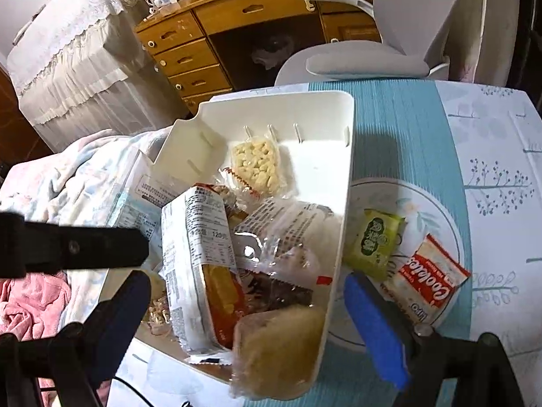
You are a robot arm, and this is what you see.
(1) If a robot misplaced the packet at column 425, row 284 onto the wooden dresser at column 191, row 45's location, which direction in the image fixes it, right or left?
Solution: right
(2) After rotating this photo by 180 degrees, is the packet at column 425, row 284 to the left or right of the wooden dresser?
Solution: left
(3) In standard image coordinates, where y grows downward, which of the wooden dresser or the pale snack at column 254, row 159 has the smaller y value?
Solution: the wooden dresser
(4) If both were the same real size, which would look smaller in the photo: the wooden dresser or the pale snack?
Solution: the wooden dresser
